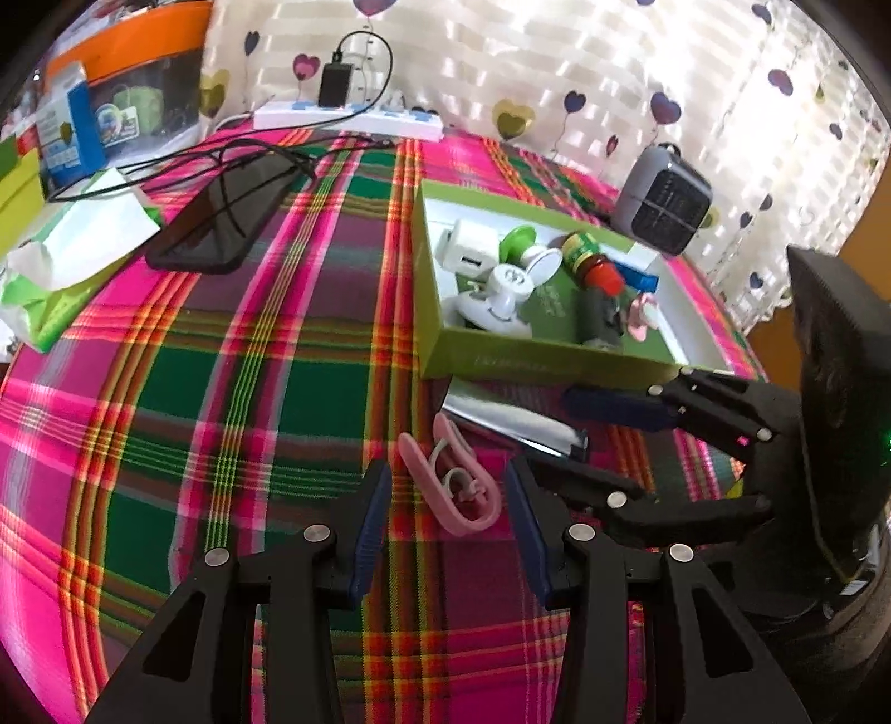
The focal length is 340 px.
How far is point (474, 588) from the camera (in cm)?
11.3
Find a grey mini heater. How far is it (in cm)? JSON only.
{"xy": [663, 202], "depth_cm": 29.2}
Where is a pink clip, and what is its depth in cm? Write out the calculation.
Location: (480, 491)
Opposite edges: (422, 493), (477, 461)
Apparent span = sqrt((477 - 422)^2 + (493 - 461)^2) = 64 px
Actual span: about 2.5 cm
Depth = focal length * actual span / apparent span = 340 * 2.5 / 64 = 13.3 cm
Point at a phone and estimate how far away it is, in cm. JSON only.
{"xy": [218, 227], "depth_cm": 17.3}
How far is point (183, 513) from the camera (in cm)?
9.6
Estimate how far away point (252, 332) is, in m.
0.149
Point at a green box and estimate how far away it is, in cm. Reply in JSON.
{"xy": [465, 353], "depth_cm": 14.6}
